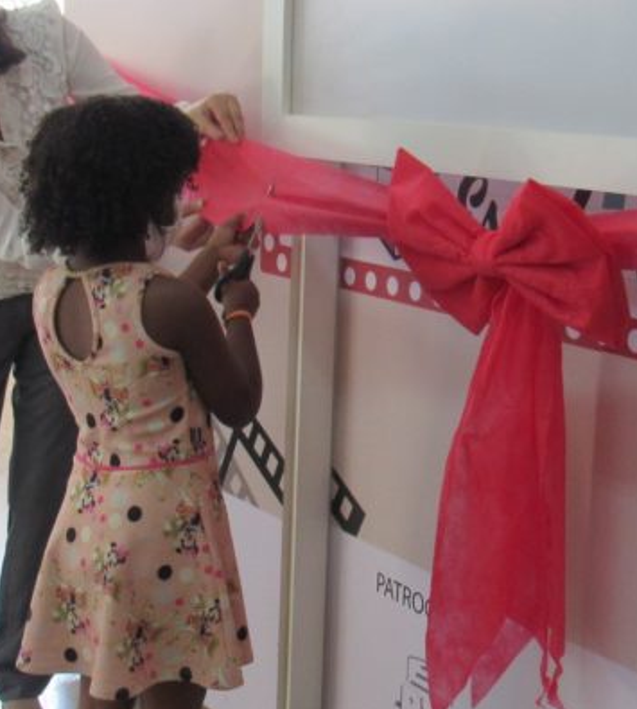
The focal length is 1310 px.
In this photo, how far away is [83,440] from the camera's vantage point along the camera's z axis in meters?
1.68

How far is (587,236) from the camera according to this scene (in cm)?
150

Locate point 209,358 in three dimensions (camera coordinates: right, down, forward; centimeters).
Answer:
(-13, 0, 160)

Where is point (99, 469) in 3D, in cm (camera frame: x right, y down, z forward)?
(-28, 15, 166)

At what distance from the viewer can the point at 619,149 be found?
4.94 ft

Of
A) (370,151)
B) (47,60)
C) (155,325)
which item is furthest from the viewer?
(47,60)

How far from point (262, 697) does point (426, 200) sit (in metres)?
1.07

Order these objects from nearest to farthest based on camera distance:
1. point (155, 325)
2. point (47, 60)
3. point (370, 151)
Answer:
point (155, 325)
point (370, 151)
point (47, 60)

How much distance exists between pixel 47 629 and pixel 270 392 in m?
0.68

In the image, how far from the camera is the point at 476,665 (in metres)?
1.65

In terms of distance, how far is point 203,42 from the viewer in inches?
90.4

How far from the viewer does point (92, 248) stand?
5.24 feet

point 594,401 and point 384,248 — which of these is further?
point 384,248

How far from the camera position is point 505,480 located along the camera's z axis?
5.26 feet

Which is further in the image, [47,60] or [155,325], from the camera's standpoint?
[47,60]

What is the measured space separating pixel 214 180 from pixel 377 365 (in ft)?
1.26

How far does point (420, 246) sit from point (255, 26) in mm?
654

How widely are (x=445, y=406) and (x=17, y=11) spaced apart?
1.01 m

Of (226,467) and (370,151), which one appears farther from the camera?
(226,467)

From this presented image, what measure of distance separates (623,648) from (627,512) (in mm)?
173

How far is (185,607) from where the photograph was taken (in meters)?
1.66

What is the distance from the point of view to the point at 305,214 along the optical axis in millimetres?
1911

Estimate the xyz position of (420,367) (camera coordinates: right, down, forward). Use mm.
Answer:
(149, 18, 1964)
